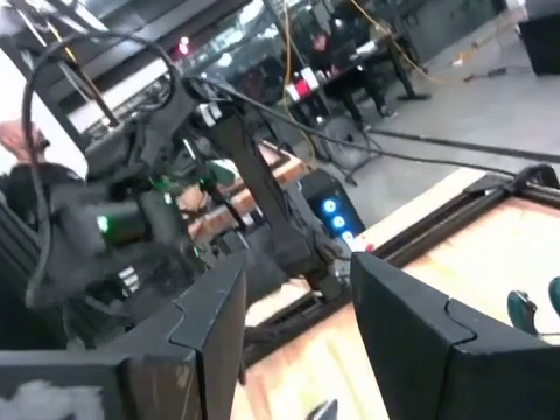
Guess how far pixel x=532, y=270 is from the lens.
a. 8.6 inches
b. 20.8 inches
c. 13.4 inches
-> b. 20.8 inches
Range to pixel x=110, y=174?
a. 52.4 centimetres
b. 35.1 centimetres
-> b. 35.1 centimetres
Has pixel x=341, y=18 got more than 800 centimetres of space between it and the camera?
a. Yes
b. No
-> b. No
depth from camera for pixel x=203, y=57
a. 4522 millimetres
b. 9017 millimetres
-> a. 4522 millimetres
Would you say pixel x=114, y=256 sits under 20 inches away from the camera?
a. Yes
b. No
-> a. Yes
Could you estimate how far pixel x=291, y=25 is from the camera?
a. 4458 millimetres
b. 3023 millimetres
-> a. 4458 millimetres
